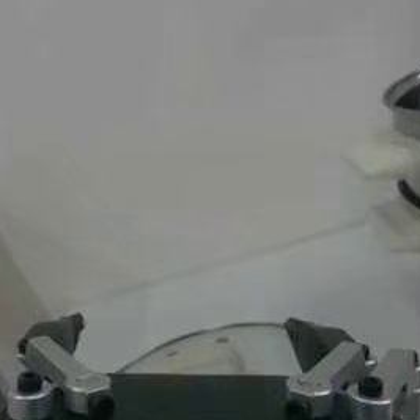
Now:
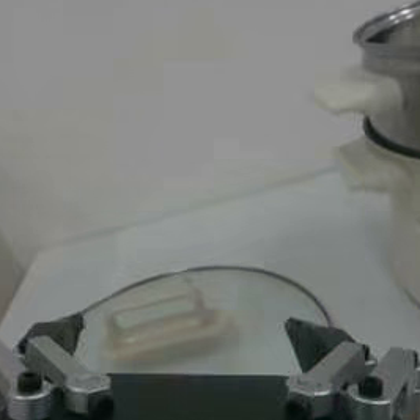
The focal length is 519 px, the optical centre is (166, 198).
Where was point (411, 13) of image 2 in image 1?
out of view
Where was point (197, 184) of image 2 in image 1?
[228, 238]
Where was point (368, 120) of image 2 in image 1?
[404, 181]
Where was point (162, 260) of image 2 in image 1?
[197, 317]
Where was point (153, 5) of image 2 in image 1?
[181, 66]
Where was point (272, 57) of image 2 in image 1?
[300, 112]
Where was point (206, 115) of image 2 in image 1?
[236, 170]
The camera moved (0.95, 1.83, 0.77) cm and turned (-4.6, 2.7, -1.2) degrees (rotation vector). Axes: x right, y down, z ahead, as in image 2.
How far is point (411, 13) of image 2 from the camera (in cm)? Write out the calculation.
Match in image 1: out of view, so can't triangulate
Depth by eye ~ 44.6 cm
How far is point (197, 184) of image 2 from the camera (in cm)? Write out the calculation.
Match in image 1: (228, 238)
Lens distortion: small
With the camera's turn undone = (228, 238) rotated by (4.6, -2.7, 1.2) degrees = (203, 197)
Disparity in y = 197 - 184 = 13 px
Pixels from centre = 197 - 198 = -1 px
Depth = (focal length * move down - pixels from centre * move ahead) / disparity = (519 * 1.83 - (-1) * 0.77) / 13 = (949.77 - (-0.77)) / 13 = 950.54 / 13 = 73.1 cm
